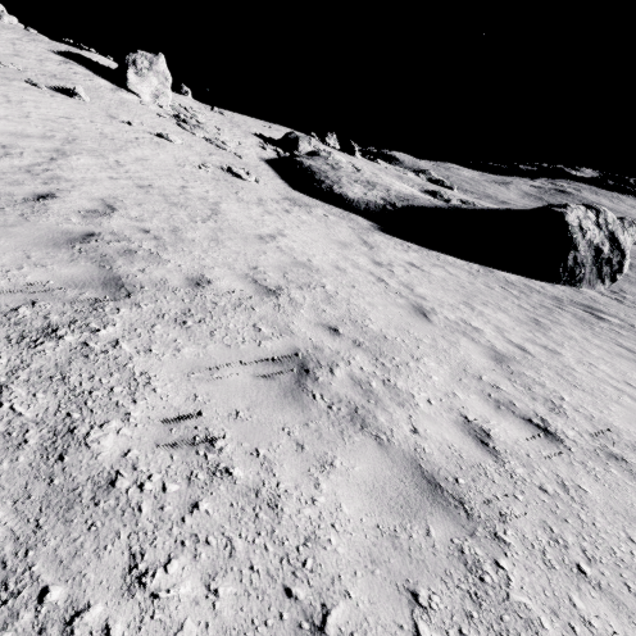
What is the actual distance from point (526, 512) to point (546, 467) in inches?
40.3

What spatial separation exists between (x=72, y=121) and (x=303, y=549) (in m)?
18.2

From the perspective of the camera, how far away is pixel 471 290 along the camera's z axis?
41.3ft

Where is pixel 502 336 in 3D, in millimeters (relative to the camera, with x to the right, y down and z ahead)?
(3684, 349, 8039)

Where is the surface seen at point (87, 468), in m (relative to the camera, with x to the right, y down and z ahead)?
(-1.37, 0.89, 2.64)

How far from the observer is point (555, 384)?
20.3ft

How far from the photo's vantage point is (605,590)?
284 cm

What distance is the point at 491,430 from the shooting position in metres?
4.39

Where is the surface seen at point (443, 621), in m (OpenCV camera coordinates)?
(0.69, 1.64, 2.35)

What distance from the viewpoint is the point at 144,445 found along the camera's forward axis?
9.61 ft

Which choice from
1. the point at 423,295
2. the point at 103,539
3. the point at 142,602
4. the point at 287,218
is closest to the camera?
the point at 142,602

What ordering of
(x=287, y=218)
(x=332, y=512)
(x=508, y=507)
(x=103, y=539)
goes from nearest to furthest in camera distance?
(x=103, y=539), (x=332, y=512), (x=508, y=507), (x=287, y=218)

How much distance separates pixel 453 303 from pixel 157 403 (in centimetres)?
785

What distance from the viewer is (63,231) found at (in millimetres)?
6245

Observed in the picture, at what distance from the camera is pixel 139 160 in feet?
47.3

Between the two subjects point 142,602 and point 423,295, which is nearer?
point 142,602

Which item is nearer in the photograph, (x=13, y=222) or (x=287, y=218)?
(x=13, y=222)

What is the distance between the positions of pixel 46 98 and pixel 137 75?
11.4m

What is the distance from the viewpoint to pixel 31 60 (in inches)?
843

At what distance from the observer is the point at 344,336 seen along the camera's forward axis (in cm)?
562

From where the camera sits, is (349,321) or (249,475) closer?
(249,475)

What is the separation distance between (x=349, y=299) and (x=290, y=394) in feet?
11.5

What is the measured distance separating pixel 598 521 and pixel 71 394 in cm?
433
